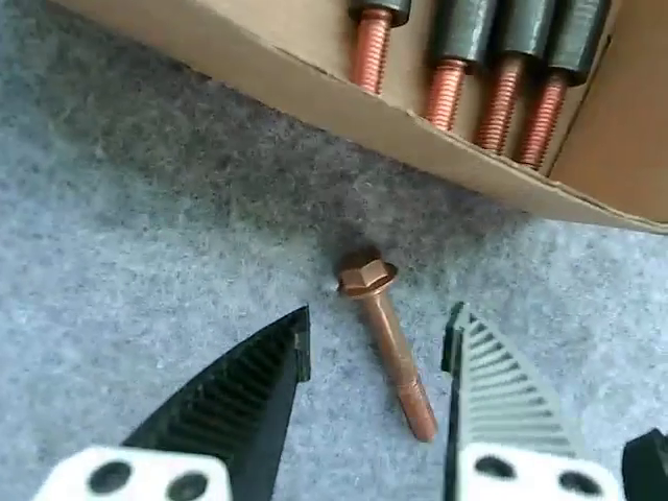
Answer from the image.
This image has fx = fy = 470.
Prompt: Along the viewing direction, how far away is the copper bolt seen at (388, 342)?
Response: 149 mm

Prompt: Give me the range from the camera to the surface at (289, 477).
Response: 162 mm

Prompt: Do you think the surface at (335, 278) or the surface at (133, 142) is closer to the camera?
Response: the surface at (133, 142)

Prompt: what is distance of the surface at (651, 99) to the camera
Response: 126 mm

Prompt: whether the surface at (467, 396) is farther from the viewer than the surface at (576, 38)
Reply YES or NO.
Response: NO

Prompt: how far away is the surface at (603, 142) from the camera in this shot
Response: 137 mm

